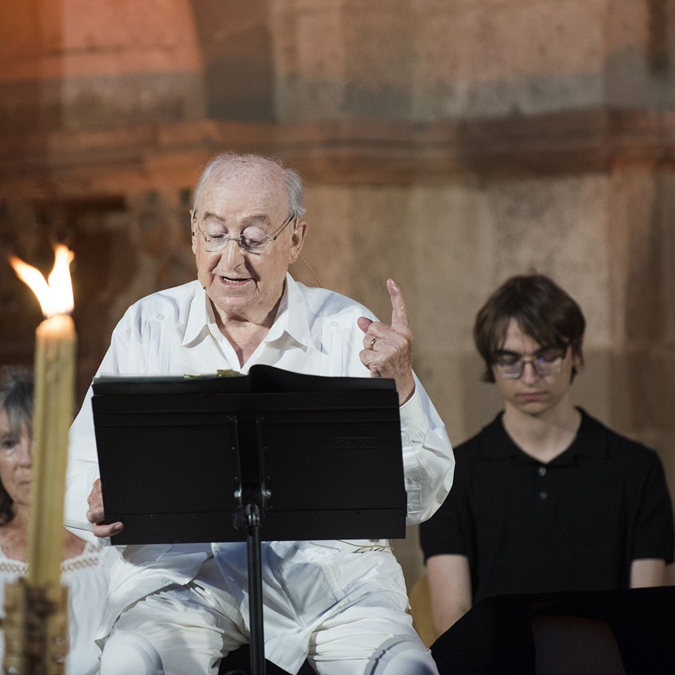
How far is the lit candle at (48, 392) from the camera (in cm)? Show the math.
Edge pixels: (42, 274), (50, 584)
Actual span ≈ 35.9 cm
Span in the image = √((50 - 42)² + (584 - 274)²) = 310 px
Focal length ≈ 3170 px
Distance from the camera = focal length × actual span / span in the image = 3170 × 35.9 / 310 = 367.1 cm
